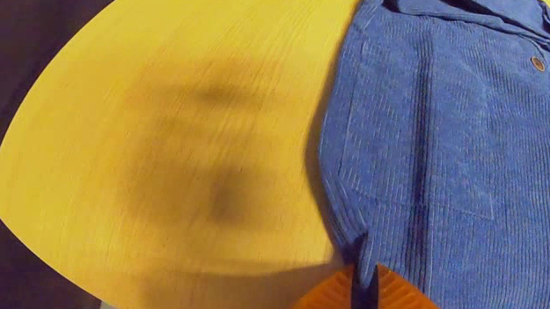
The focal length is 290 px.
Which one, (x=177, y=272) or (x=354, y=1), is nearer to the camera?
(x=177, y=272)

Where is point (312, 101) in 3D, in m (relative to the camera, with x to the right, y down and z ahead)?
(0.024, -0.040, 0.186)

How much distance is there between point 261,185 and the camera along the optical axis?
16.6 cm

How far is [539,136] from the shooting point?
14.5cm

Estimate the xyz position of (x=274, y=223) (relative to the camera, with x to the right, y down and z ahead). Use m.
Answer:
(-0.002, 0.043, 0.155)

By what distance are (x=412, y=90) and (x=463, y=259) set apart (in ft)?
0.441

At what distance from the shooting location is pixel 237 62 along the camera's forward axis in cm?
21.2

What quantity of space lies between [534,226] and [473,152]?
74mm

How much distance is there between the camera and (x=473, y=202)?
0.135 meters

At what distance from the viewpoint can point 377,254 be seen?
5.20 inches

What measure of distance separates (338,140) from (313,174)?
2.8 cm

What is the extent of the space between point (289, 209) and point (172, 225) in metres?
0.076

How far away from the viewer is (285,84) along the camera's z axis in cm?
19.5

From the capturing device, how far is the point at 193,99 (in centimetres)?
20.2

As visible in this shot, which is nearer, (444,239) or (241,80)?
(444,239)

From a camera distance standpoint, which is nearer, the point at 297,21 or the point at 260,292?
the point at 260,292

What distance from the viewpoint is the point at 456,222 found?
131 mm

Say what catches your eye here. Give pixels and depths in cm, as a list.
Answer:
- blue jacket (478, 140): 15.4 cm
- yellow wooden table (170, 114): 20.0 cm
